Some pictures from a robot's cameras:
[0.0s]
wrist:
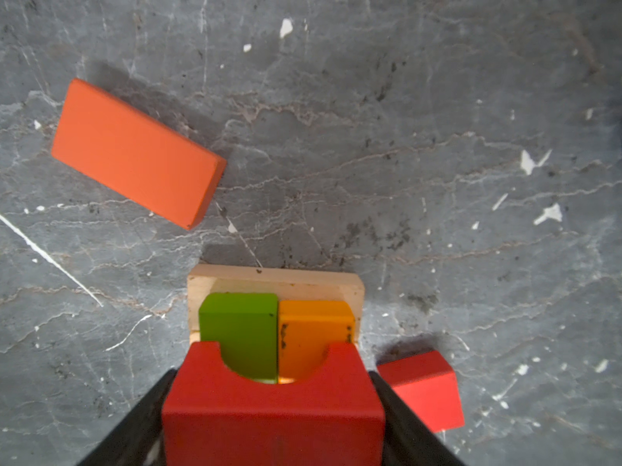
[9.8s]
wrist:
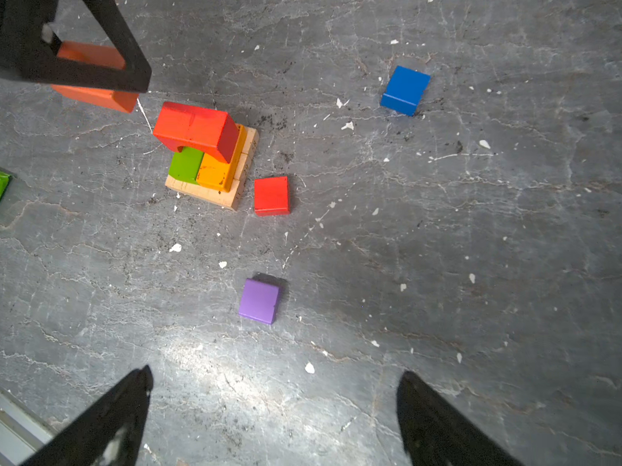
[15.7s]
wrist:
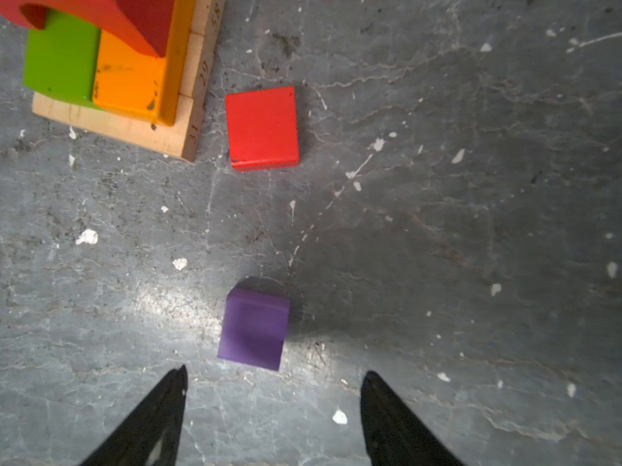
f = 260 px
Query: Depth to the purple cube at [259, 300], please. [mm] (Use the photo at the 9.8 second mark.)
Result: As far as I can tell, the purple cube at [259, 300] is 212mm from the camera.
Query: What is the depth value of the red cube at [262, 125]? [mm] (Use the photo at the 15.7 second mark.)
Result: The estimated depth of the red cube at [262, 125] from the camera is 111mm.
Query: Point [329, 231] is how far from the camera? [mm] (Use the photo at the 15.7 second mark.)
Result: The camera is separated from point [329, 231] by 132mm.
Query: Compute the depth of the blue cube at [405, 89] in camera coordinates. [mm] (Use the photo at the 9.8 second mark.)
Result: The camera sees the blue cube at [405, 89] at a depth of 239mm.
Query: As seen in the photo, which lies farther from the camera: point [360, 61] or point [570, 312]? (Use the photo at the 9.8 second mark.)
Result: Of point [360, 61] and point [570, 312], the one farther from the camera is point [360, 61].
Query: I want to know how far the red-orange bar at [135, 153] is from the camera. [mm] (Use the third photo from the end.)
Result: In camera coordinates, the red-orange bar at [135, 153] has a depth of 91mm.
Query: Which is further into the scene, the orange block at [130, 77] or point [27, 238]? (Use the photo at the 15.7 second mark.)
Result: From the camera's viewpoint, the farther of the orange block at [130, 77] and point [27, 238] is point [27, 238].
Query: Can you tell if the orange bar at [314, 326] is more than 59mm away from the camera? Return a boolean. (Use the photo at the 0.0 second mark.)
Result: True
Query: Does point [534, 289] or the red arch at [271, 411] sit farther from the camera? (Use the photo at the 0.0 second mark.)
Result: Looking at point [534, 289] and the red arch at [271, 411], the one further back is point [534, 289].
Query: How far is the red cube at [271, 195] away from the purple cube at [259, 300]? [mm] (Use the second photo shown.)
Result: A straight line from the red cube at [271, 195] to the purple cube at [259, 300] would be 85mm long.
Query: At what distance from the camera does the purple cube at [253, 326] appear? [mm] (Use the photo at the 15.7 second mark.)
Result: The depth of the purple cube at [253, 326] is 118mm.
